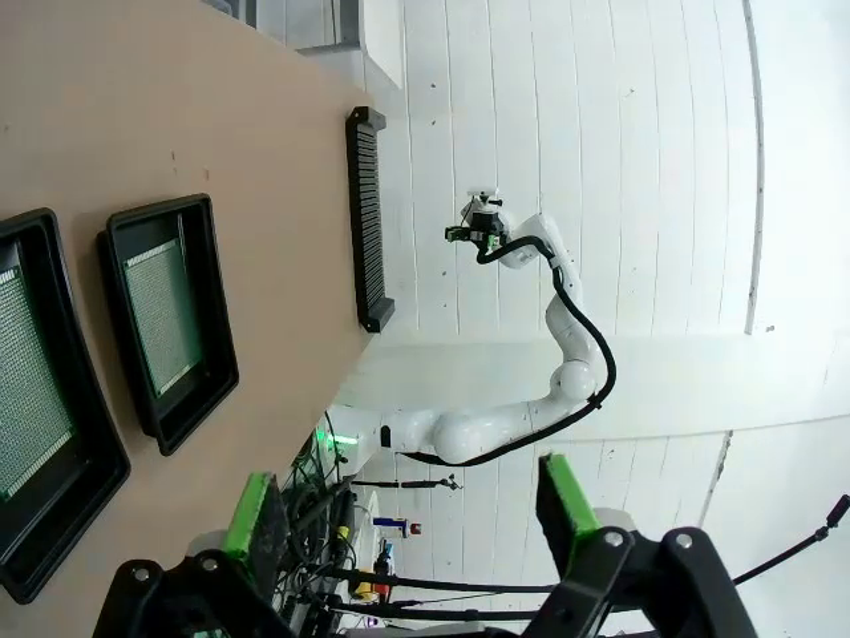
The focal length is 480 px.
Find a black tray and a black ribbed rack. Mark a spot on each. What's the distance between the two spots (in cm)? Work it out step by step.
Black tray: at (157, 251), depth ≈ 36.5 cm
Black ribbed rack: at (364, 122), depth ≈ 91.6 cm
Gap in the image plane ≈ 36.5 cm
Depth gap = 91.6 - 36.5 = 55.1 cm
Distance = √(gap in the image plane² + depth gap²) = √(36.5² + 55.1²) = 66.1 cm
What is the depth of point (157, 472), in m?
0.36
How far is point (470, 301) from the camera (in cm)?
225.6
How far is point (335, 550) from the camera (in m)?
1.18
